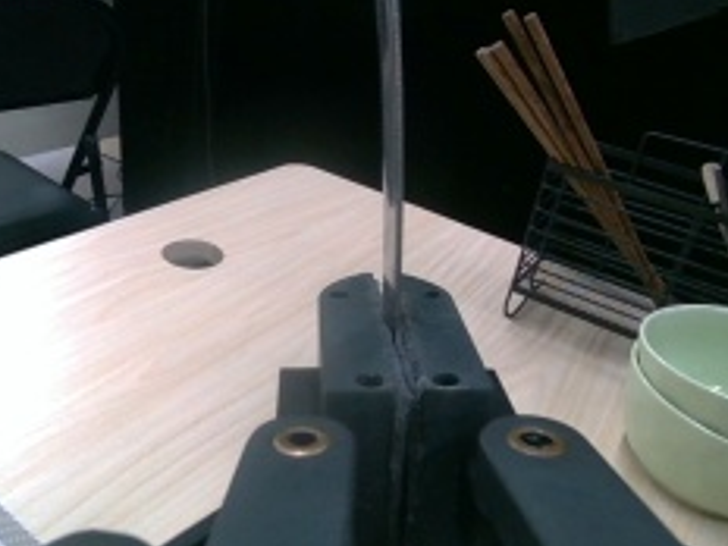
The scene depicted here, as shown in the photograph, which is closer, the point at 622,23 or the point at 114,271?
the point at 622,23

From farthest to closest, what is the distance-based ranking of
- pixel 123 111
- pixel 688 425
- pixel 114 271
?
pixel 123 111 > pixel 114 271 > pixel 688 425

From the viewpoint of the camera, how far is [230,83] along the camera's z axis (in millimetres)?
1557

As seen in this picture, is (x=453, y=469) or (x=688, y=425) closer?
(x=453, y=469)

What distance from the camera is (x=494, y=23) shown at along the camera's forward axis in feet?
3.641

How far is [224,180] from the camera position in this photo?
168.6 centimetres

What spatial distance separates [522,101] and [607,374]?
20.0 centimetres

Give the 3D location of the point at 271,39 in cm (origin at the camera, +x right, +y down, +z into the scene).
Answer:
(-19.9, -49.4, 143.9)

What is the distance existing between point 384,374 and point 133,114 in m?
1.581

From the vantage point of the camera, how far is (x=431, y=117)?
4.066 ft

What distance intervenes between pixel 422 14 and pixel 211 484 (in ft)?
3.361

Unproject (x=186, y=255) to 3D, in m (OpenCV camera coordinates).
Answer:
(-0.143, -0.014, 0.538)

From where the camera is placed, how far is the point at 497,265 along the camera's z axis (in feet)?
2.031

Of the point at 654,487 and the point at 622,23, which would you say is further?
the point at 654,487

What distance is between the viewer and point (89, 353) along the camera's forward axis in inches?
16.10

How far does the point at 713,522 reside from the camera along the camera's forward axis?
0.378 m

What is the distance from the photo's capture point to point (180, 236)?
564mm

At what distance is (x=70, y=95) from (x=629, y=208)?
2.813 feet

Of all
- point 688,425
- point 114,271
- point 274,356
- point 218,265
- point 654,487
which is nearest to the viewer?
point 688,425

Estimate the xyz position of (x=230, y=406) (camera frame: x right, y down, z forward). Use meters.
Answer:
(-0.078, 0.078, 0.391)

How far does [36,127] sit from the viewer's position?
163.2 centimetres

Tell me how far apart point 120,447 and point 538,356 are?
296mm

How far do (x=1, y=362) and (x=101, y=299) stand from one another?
90mm
